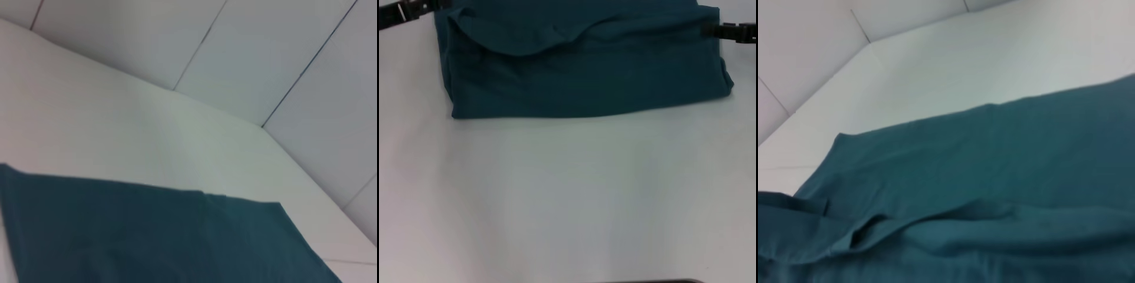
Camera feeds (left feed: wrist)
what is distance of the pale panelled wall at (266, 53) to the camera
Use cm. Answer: Its depth is about 106.2 centimeters.
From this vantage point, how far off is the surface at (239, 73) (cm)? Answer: 107.2 centimeters.
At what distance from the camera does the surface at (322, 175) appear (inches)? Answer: Somewhere near 41.7 inches.
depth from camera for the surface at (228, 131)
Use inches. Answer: Its depth is about 38.8 inches.
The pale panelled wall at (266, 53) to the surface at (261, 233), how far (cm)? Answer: Straight line: 63.3 centimeters.
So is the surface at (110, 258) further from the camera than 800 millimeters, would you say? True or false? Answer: False.
